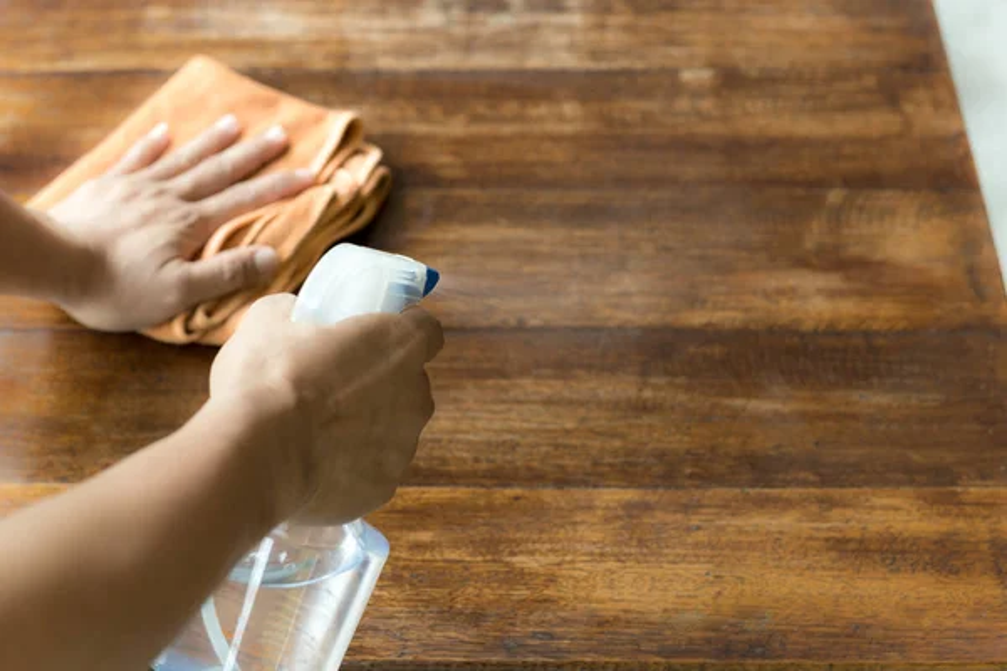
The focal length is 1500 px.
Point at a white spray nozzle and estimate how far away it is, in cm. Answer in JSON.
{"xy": [361, 284], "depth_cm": 75.8}
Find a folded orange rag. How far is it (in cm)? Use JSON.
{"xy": [271, 222], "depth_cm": 101.1}
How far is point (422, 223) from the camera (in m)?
1.046
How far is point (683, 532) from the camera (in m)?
0.924
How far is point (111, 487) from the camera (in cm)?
66.0
